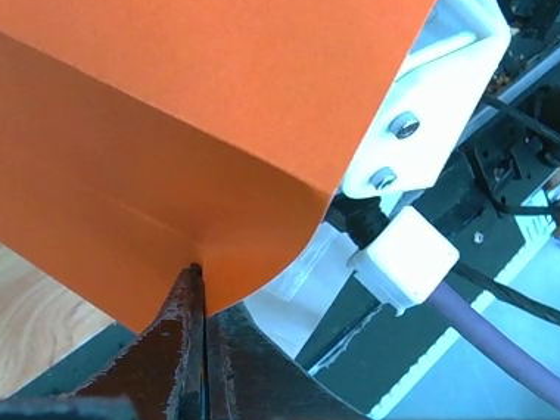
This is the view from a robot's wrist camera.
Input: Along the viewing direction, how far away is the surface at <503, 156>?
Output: Approximately 0.518 m
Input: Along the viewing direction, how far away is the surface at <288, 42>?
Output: Approximately 0.085 m
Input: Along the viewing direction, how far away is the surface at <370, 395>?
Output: Approximately 0.434 m
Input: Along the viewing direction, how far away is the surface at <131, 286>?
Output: Approximately 0.148 m
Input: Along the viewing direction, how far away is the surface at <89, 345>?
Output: Approximately 0.323 m
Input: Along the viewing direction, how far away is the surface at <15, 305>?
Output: Approximately 0.298 m
